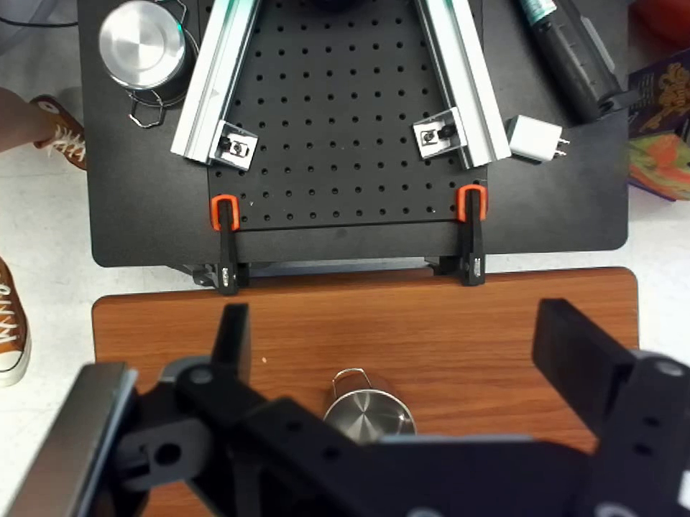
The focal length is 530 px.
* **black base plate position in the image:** (339, 143)
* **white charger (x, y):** (535, 138)
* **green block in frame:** No
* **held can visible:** No
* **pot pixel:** (366, 415)
